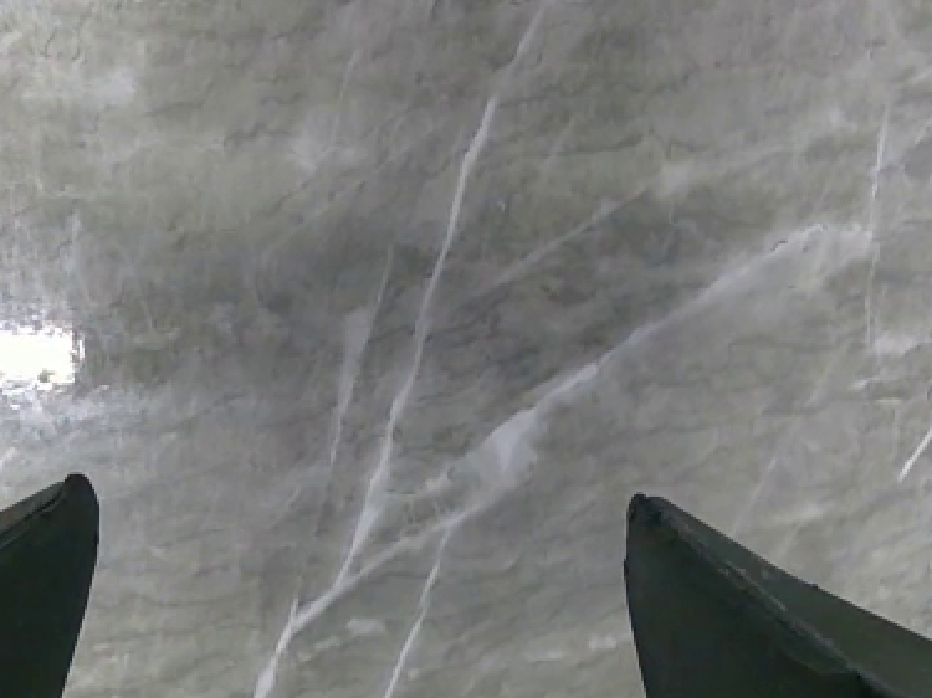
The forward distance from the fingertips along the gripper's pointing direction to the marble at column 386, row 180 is 7.5 cm.
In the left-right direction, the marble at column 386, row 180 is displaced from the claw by 0.3 cm to the right.
